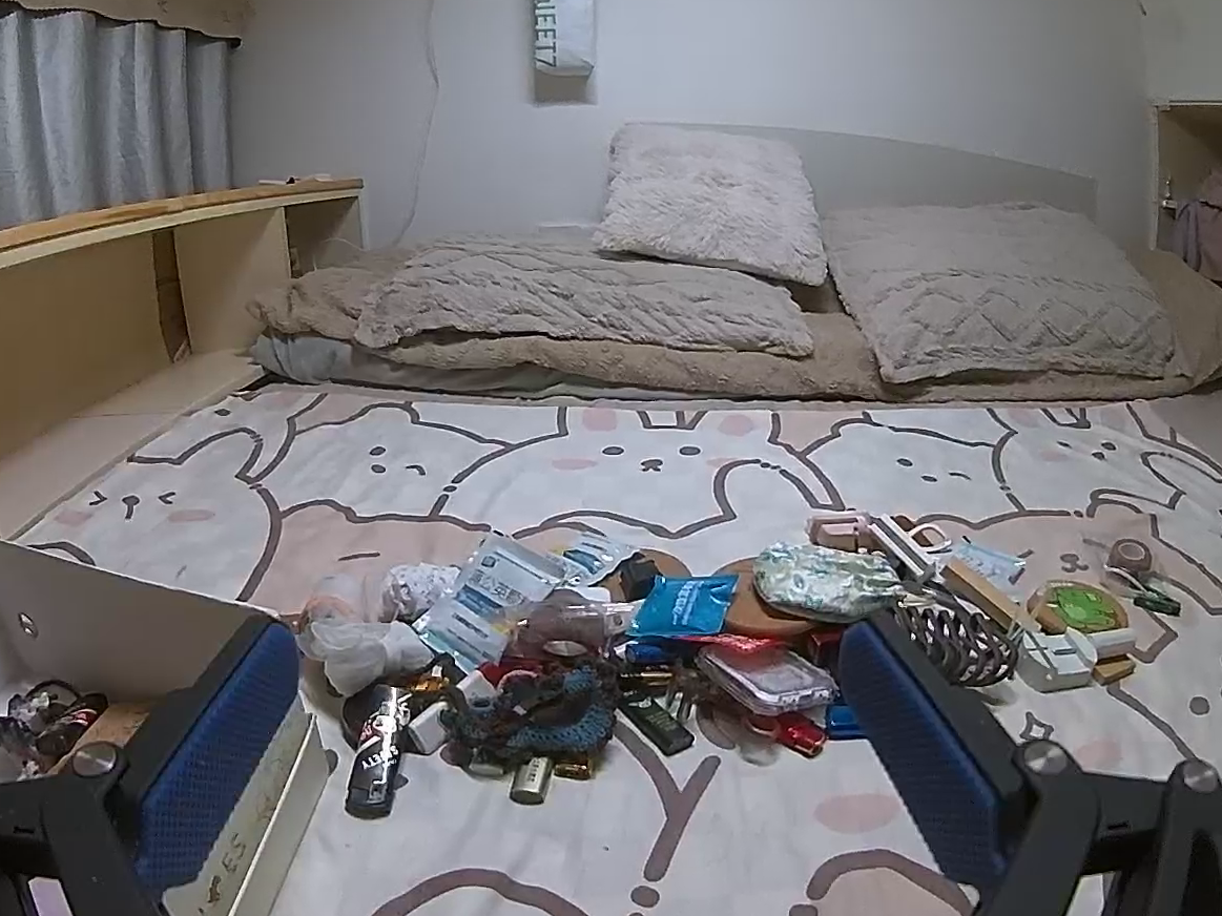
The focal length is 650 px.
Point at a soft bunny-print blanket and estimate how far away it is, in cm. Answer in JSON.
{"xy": [730, 908], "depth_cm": 23.3}
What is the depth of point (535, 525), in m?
0.591
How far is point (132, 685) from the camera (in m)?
0.301
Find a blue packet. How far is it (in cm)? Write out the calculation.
Pixel: (678, 604)
Opposite edges: (640, 607), (729, 604)
Size in the image = √((729 - 640)² + (607 - 604)²) = 89 px
Real size ≈ 6.1 cm
Distance from the camera = focal length × real size / size in the image = 650 × 6.1 / 89 = 44.6 cm
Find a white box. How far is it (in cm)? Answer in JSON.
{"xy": [136, 627], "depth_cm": 28.3}
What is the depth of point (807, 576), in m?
0.408
